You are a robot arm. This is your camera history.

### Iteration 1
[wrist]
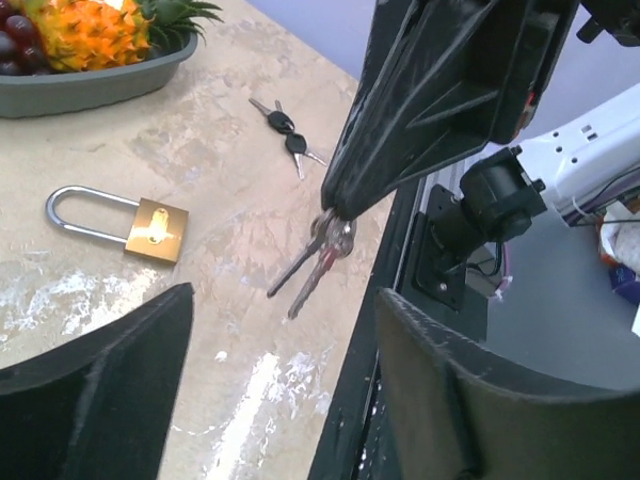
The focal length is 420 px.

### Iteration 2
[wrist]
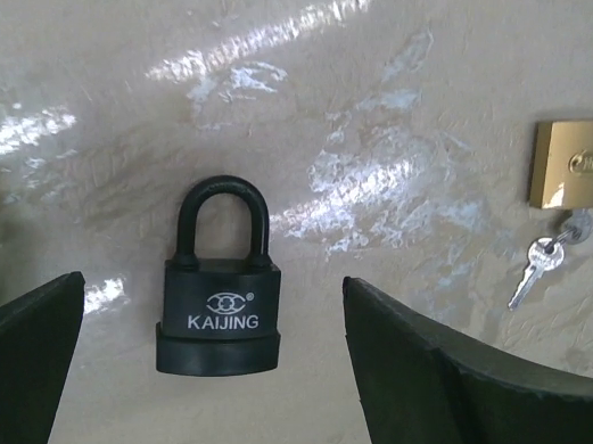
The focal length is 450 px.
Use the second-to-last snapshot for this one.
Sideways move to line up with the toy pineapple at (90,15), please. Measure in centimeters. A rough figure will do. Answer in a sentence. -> Relative to the jaws, the side-to-side position of the toy pineapple at (90,15) is 18 cm left.
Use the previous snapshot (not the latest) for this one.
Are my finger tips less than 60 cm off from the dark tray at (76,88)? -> Yep
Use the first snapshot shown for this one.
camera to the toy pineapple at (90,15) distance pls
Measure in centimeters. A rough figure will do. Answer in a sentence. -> The photo places the toy pineapple at (90,15) at a depth of 36 cm.
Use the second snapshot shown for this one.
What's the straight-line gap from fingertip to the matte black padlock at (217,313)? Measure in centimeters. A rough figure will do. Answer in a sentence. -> The separation between the fingertips and the matte black padlock at (217,313) measures 5 cm.
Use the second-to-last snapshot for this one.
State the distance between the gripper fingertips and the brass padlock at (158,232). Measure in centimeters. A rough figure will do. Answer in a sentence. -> The brass padlock at (158,232) lies roughly 25 cm from the fingertips.
